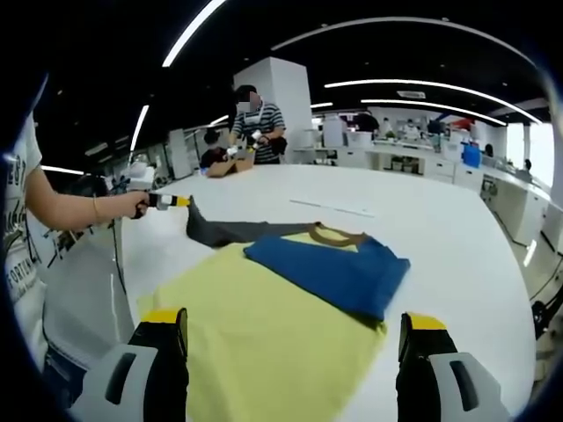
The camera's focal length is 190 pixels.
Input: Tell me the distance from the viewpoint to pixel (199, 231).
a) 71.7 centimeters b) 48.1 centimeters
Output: b
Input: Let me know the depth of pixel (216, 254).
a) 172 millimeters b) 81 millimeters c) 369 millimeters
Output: c
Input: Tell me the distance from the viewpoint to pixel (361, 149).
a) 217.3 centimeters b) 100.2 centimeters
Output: a
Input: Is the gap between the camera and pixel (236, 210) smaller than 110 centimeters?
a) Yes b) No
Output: a
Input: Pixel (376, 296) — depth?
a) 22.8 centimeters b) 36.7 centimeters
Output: a
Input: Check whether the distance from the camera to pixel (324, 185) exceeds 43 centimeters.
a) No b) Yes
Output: b
